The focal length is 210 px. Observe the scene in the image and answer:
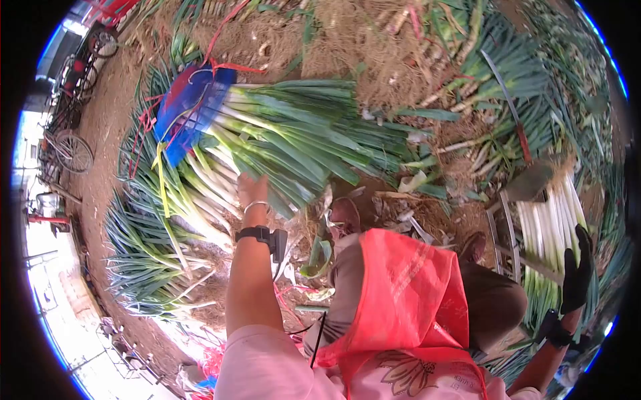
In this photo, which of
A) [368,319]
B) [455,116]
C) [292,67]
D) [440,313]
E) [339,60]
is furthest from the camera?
[292,67]

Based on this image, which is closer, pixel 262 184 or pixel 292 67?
pixel 262 184

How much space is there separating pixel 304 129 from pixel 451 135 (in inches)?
19.61

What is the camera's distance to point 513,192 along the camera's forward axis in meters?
0.619

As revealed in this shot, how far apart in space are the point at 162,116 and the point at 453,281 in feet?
3.266

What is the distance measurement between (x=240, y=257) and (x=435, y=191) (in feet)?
2.124

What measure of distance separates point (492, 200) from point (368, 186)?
528 mm

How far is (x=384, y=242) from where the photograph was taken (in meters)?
0.294

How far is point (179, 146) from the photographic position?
62.5cm

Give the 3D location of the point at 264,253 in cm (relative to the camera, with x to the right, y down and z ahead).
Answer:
(-11.2, 10.8, 34.4)

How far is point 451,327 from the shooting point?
29.3 centimetres

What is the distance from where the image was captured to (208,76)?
579mm

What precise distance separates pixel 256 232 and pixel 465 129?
73.5 centimetres

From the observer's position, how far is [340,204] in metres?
0.656

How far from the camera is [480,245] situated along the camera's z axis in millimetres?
643

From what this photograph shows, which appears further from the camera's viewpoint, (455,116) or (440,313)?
(455,116)

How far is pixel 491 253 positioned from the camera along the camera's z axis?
0.649 m

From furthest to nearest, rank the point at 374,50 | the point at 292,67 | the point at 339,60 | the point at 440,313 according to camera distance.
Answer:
1. the point at 292,67
2. the point at 339,60
3. the point at 374,50
4. the point at 440,313

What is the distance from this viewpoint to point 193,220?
0.707m

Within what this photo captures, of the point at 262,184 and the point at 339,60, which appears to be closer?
the point at 262,184

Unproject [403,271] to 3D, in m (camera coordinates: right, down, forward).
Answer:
(0.110, 0.112, 0.265)

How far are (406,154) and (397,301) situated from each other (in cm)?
53.4

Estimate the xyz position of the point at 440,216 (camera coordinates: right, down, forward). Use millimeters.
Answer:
(422, 86, 674)
